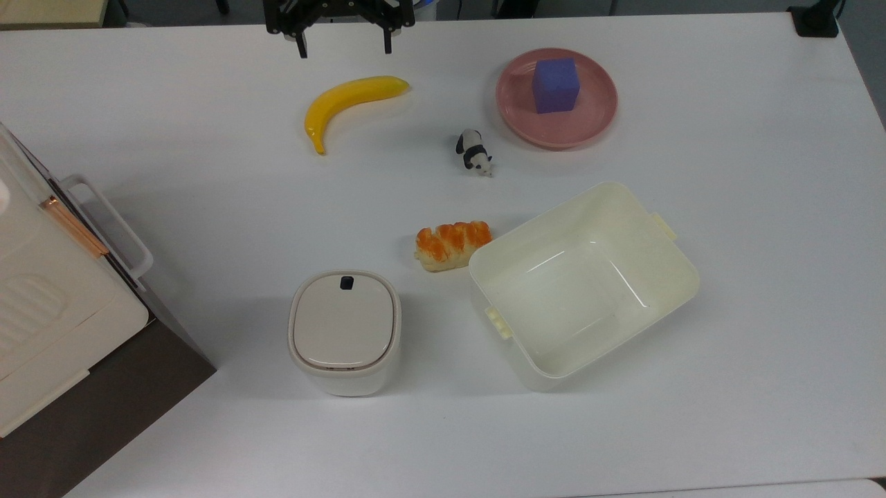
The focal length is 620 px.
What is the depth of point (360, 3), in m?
0.598
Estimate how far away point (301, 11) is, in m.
0.615
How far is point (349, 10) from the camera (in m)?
0.613
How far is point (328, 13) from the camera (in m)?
0.614
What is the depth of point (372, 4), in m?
0.627
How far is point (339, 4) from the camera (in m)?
0.603
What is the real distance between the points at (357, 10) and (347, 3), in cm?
1.3
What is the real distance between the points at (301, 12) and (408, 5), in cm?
10.6
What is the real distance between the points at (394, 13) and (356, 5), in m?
0.055
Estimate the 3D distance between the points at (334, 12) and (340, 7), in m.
0.009
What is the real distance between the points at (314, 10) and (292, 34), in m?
0.047
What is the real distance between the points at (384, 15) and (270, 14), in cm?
11.2
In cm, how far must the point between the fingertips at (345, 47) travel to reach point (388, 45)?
5.1
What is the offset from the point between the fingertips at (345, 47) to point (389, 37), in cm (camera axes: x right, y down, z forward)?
5.1, -0.2, -2.4
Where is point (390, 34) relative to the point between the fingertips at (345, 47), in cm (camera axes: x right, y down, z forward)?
5.2, -0.7, -2.3
